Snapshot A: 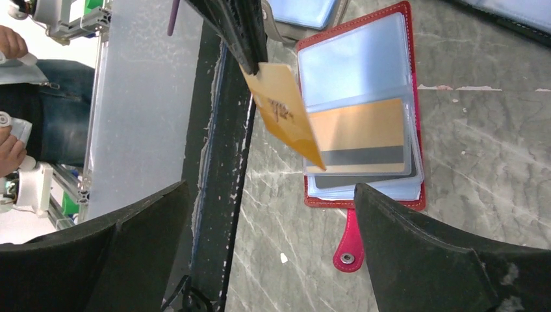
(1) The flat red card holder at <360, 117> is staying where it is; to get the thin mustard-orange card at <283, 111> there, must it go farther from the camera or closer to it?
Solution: Farther
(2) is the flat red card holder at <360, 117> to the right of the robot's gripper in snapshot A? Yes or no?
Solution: Yes
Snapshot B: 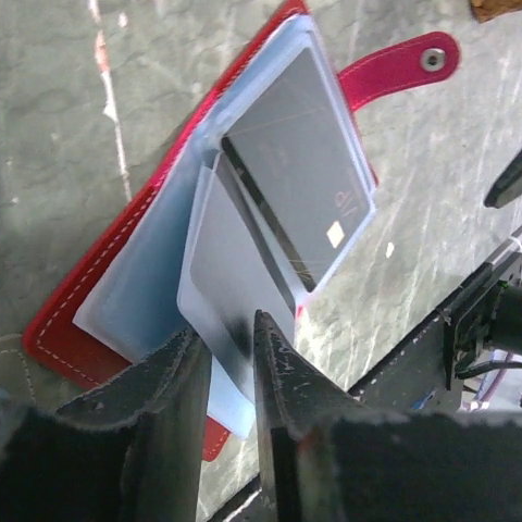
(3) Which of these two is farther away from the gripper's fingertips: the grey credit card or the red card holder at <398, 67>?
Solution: The red card holder
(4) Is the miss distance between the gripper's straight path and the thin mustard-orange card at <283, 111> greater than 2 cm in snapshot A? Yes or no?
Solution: Yes
